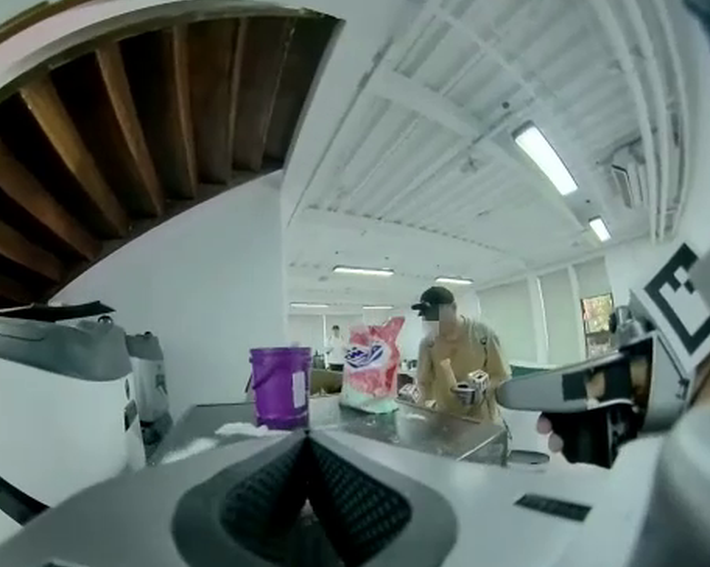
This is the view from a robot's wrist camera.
Need depth of the point at (263, 204) from the camera. In mm, please. Reply in plain English. -> The distance between the lens and the point at (263, 204) is 1684 mm.
Need depth of the point at (125, 262) from the camera. In mm, please. Reply in plain English. -> The distance between the lens and the point at (125, 262) is 1050 mm.
Need depth of the point at (231, 441) from the camera. In mm, please. Reply in plain English. -> The distance between the lens and the point at (231, 441) is 306 mm.
Need depth of the point at (125, 357) from the camera. In mm, please. Reply in plain English. -> The distance between the lens and the point at (125, 357) is 386 mm.
Need depth of the point at (362, 117) from the camera. In mm, please. Reply in plain English. -> The distance between the lens and the point at (362, 117) is 1558 mm.
Need depth of the point at (120, 394) from the camera. In mm, please. Reply in plain English. -> The distance between the lens and the point at (120, 394) is 305 mm.
